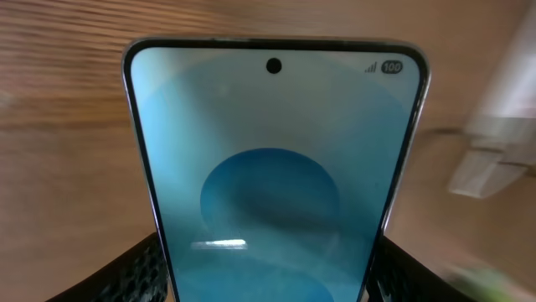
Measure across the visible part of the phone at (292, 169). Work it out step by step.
Physical span ≈ 7.0 cm
Opposite edges: (145, 169), (401, 169)
Span in the image = 401 - 145 = 256 px
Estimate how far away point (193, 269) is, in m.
0.089
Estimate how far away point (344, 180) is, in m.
0.074
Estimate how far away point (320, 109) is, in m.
0.065
